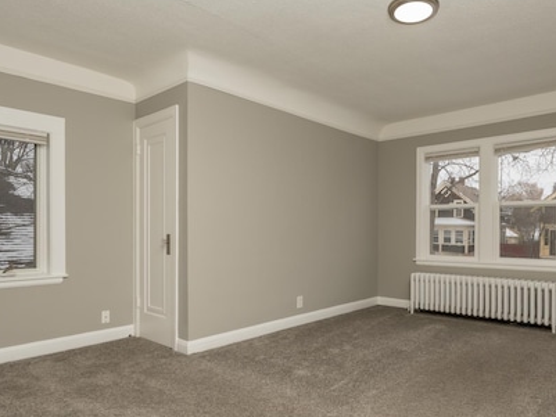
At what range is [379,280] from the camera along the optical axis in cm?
580

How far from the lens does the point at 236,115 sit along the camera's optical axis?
4172 millimetres

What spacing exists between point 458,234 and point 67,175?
172 inches

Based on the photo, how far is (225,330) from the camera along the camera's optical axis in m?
3.97

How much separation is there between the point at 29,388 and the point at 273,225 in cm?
244

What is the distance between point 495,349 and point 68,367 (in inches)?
141

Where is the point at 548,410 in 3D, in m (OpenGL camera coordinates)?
(1.63, -1.22, -2.28)

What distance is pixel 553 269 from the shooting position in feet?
13.9

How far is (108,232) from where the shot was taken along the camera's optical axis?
4.27 m

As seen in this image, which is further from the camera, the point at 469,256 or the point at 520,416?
the point at 469,256

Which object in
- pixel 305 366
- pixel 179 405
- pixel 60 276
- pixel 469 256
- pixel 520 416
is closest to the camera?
pixel 520 416

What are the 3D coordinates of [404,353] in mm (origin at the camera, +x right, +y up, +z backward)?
(1116, -1283, -3508)

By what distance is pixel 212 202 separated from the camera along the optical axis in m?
3.97

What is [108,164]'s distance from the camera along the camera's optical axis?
4296 millimetres

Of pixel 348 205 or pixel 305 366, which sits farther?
pixel 348 205

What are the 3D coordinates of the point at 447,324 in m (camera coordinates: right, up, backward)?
(1.93, -1.33, -4.49)

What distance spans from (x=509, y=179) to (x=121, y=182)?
4299 mm

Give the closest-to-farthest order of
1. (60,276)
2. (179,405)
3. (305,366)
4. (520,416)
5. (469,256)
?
1. (520,416)
2. (179,405)
3. (305,366)
4. (60,276)
5. (469,256)

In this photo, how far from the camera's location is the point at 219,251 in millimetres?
3998

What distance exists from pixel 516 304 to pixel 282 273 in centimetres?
264

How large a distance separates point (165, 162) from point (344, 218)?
2348 mm

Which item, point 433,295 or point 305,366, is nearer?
point 305,366

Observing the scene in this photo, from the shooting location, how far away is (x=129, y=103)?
4.47 metres
